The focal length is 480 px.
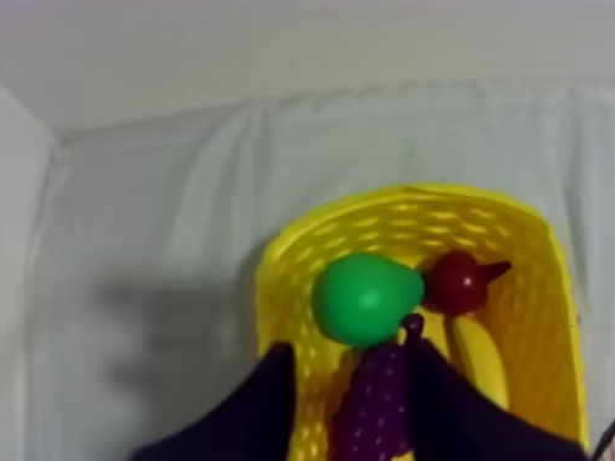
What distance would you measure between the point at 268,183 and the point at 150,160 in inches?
5.56

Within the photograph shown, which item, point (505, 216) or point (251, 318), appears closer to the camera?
point (505, 216)

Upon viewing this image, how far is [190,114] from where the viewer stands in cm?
49.6

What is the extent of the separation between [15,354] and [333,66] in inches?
17.55

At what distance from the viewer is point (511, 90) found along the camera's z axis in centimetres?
43.5

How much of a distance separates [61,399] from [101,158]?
268 mm

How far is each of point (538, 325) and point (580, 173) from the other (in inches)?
7.54

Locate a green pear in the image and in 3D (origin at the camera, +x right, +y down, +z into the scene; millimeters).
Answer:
(362,297), at (39, 48, 335)

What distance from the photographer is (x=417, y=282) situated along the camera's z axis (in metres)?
0.356

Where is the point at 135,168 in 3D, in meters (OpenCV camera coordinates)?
(-0.187, -0.067, 0.489)

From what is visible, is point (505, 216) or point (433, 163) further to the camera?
point (433, 163)

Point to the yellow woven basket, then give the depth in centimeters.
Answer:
(417, 196), 31.3 centimeters

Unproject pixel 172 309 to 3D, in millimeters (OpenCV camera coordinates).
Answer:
(-127, 73, 428)

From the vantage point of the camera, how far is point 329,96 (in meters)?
0.467

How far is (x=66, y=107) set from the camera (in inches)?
18.93

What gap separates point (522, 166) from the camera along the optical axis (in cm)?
40.5

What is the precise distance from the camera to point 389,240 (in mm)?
352

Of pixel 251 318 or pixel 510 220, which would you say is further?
pixel 251 318

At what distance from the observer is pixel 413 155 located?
1.405 feet
